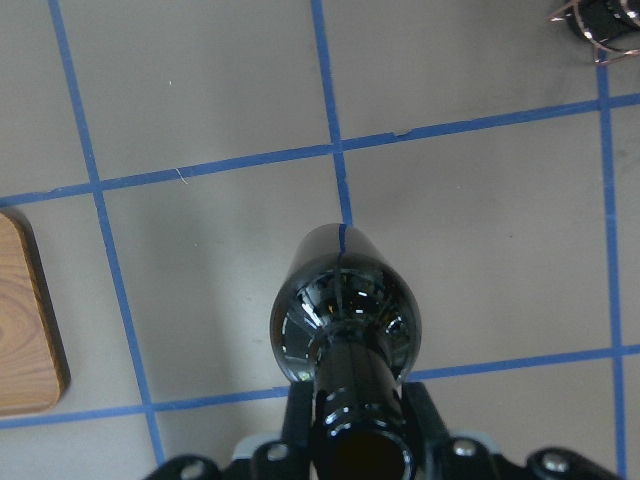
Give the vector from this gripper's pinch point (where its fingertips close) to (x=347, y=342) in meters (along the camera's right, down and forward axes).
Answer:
(-0.002, -0.020, 0.010)

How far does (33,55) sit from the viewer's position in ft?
1.449

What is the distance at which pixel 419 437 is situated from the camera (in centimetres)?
12.6

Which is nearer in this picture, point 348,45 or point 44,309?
point 348,45

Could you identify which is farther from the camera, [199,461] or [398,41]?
[398,41]

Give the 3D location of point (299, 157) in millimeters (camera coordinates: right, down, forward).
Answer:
(-22, -79, 443)

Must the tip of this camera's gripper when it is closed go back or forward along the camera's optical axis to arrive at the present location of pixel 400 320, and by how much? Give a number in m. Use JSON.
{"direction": "forward", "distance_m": 0.039}

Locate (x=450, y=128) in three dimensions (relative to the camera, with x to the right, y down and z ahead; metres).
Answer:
(0.119, -0.103, 0.430)

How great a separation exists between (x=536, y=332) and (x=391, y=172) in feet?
0.703

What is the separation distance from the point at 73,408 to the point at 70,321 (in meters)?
0.100

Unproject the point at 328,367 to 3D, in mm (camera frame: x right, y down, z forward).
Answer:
(2, 43, 156)

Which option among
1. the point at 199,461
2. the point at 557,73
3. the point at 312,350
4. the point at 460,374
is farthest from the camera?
the point at 460,374

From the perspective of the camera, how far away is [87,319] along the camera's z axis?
48.7 cm

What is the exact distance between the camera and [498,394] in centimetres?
47.3

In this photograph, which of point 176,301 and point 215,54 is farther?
point 176,301

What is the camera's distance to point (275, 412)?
493 mm

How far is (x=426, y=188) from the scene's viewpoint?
1.448 feet

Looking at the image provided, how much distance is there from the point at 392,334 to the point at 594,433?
0.408 metres

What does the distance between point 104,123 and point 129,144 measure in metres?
0.031

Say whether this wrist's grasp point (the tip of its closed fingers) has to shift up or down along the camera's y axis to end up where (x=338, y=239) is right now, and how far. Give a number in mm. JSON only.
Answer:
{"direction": "up", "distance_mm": 58}

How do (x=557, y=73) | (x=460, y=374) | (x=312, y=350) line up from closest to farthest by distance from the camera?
(x=312, y=350)
(x=557, y=73)
(x=460, y=374)

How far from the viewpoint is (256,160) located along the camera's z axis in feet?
1.464

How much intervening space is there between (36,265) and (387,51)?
41.0 centimetres

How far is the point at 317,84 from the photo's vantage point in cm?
43.1

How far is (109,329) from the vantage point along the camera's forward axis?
0.487 metres

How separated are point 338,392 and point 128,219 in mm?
389

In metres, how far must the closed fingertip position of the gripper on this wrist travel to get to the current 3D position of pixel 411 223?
0.306
